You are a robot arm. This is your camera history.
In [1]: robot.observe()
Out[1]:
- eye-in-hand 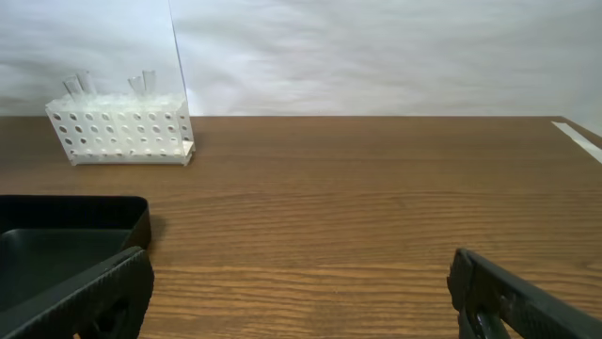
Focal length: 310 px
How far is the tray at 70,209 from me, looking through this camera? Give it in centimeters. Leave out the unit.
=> 33.7
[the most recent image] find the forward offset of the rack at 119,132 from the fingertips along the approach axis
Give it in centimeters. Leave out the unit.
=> 34.2
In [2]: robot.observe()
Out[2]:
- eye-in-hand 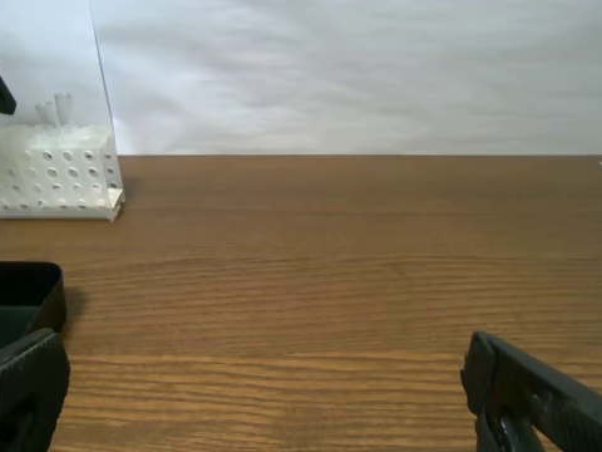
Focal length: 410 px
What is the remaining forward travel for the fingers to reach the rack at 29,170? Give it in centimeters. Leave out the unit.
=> 34.2
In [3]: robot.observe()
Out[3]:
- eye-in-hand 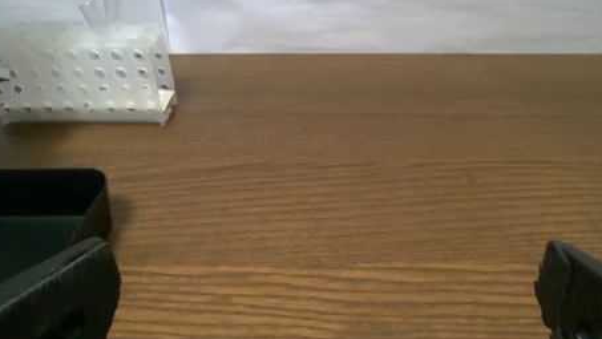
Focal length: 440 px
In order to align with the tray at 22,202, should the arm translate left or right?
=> left
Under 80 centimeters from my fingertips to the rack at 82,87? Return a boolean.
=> True
